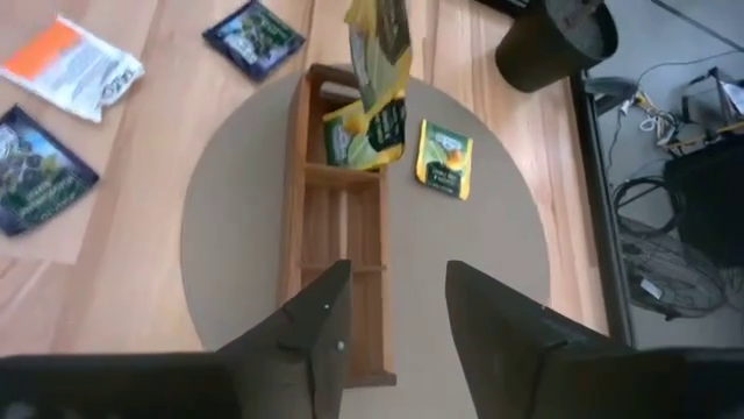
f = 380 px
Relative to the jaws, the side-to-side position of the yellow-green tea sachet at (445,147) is 7.3 centimetres right.
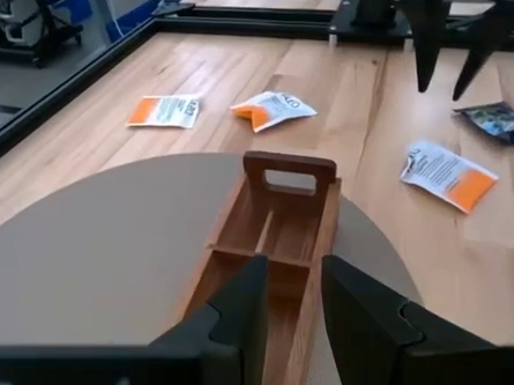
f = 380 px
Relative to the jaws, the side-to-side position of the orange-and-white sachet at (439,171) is 14.7 centimetres right.
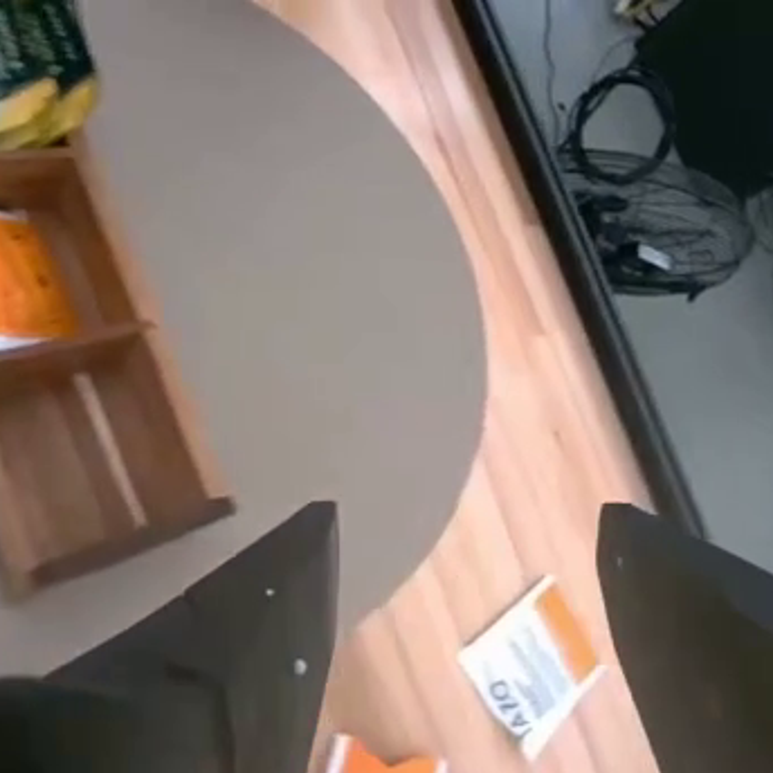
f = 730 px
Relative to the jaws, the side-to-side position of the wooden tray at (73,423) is 15.0 centimetres left.
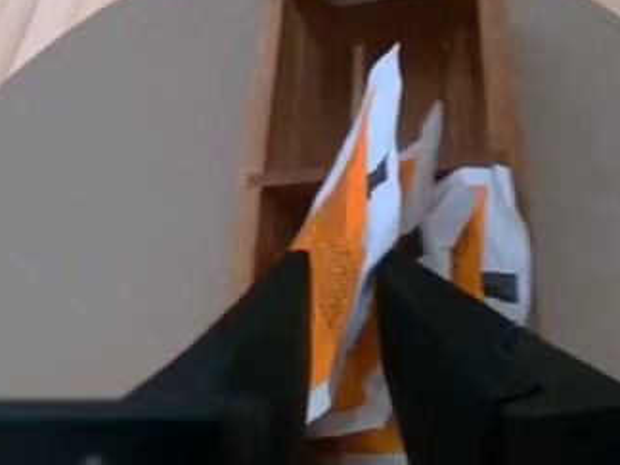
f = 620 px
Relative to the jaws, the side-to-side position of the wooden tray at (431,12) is 3.9 centimetres right.
